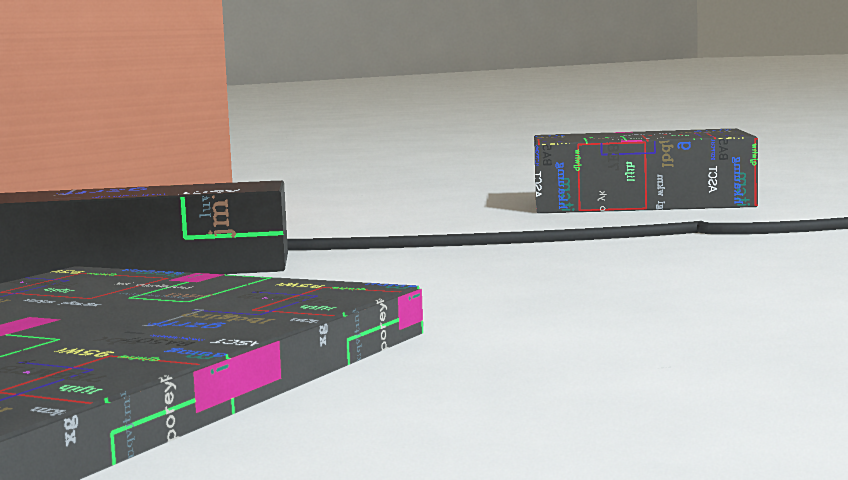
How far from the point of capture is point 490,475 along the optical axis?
0.988 feet

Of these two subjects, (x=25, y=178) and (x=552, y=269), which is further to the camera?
(x=25, y=178)

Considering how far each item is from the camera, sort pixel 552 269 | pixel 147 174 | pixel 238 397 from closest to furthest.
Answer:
pixel 238 397
pixel 552 269
pixel 147 174

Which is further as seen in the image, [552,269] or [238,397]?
[552,269]

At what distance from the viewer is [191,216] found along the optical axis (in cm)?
58.4

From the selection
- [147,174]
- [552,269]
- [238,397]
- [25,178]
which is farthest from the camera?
[147,174]

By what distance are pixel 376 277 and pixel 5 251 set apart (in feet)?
0.522

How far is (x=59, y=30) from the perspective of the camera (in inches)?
30.20

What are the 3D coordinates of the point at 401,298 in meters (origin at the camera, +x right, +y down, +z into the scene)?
(-0.007, 0.019, 0.439)

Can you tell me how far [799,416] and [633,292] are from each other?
6.90 inches

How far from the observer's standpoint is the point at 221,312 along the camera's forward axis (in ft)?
1.369

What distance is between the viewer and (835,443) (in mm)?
315

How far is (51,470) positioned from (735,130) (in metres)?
0.567

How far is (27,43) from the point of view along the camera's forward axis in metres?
0.752

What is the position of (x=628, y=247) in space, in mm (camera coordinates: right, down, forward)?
(93, 3, 621)

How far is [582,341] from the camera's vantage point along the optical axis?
43.1 cm

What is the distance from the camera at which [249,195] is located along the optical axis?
584 millimetres

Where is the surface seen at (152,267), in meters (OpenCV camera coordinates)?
(-0.116, 0.012, 0.586)

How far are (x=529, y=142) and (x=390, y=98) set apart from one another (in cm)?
125.5

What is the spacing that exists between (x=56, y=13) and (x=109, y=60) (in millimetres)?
44

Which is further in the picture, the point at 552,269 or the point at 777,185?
the point at 777,185

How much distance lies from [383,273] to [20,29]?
29.6cm

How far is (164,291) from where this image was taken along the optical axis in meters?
0.458
